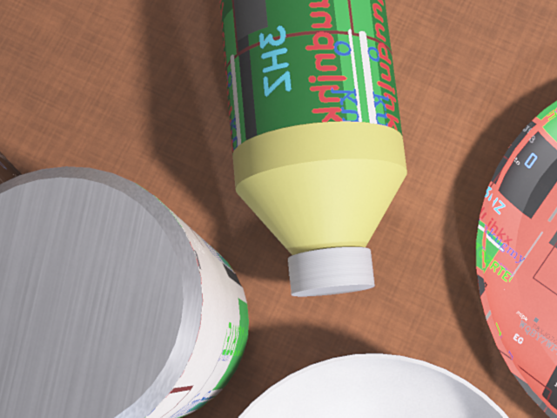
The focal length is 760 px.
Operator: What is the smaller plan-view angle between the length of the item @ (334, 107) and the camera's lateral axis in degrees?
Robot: 85
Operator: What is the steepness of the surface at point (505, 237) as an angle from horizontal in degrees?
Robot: 21
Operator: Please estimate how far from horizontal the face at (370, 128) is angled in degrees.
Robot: 35
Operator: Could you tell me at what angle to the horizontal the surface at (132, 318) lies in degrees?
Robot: 0
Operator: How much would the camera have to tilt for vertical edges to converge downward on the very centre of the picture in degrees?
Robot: 12
